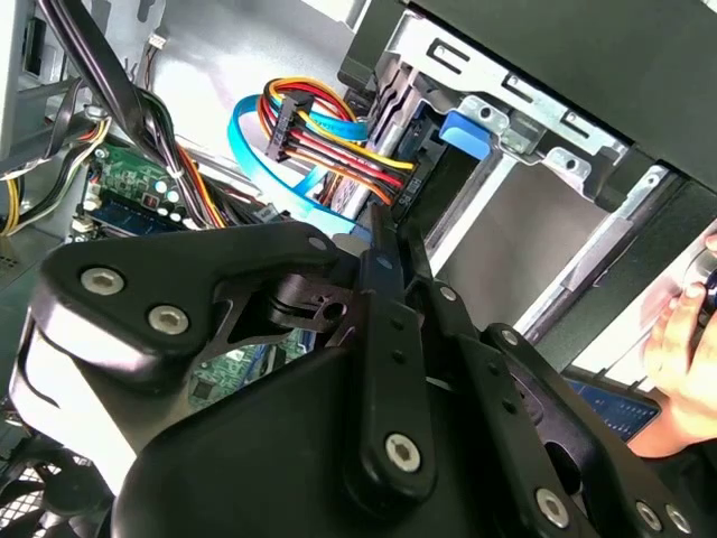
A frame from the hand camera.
Tell me how far into the scene the point at (x=178, y=326) sits, measured from the camera. No need to be exact.
Answer: approx. 72 mm
What distance is the point at (x=247, y=373) from the camera at? No need to be exact.
Answer: approx. 385 mm
Give me the range from the camera to the point at (x=659, y=331). No need to be exact.
Answer: approx. 373 mm
What's the camera-distance offset of the point at (x=207, y=173) beyond the point at (x=266, y=316)? No need to be exact.
Answer: approx. 201 mm
